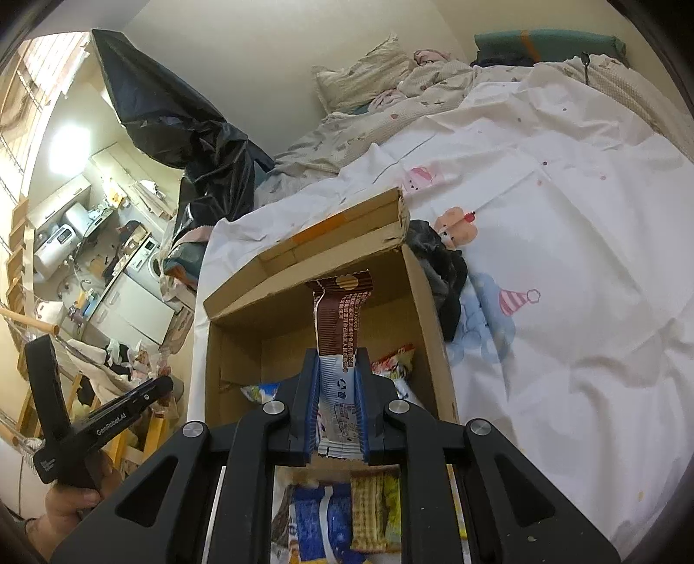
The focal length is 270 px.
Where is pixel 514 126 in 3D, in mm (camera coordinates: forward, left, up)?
(416, -401, 366)

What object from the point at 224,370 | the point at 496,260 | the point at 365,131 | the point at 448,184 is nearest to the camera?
the point at 496,260

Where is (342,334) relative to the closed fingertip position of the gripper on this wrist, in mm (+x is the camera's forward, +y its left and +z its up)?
(-14, -1, 17)

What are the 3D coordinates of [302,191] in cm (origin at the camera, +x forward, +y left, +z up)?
(85.3, 11.5, 32.7)

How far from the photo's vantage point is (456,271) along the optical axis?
319mm

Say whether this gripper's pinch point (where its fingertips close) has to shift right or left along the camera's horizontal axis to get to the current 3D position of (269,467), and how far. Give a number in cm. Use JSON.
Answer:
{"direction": "left", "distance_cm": 1.9}

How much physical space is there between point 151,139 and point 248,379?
113.6 cm

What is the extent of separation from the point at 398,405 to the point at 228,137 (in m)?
1.031

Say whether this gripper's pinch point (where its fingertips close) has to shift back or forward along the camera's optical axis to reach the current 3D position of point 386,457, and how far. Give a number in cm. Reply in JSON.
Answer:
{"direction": "back", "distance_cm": 6.7}

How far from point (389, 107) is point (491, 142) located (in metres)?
0.485

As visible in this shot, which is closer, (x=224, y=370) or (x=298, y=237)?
(x=224, y=370)

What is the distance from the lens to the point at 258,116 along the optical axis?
4.368ft

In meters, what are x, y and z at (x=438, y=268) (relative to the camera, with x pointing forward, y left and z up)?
(0.322, -0.130, 0.025)

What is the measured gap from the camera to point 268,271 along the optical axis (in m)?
0.492

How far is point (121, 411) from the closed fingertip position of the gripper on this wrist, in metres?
0.179

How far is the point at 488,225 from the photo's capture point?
1.097 feet

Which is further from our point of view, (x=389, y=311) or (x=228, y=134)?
(x=228, y=134)

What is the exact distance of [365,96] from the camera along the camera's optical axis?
120.0cm

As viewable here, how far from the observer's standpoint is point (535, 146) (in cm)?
36.5

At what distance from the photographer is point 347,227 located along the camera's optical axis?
1.379 feet

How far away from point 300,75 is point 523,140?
135.4cm

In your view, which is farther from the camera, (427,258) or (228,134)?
(228,134)

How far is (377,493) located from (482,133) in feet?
2.161

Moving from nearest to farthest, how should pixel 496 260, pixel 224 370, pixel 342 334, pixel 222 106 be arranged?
pixel 342 334 < pixel 496 260 < pixel 224 370 < pixel 222 106

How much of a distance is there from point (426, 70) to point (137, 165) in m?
3.495

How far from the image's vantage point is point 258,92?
1229mm

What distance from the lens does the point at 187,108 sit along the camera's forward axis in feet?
2.763
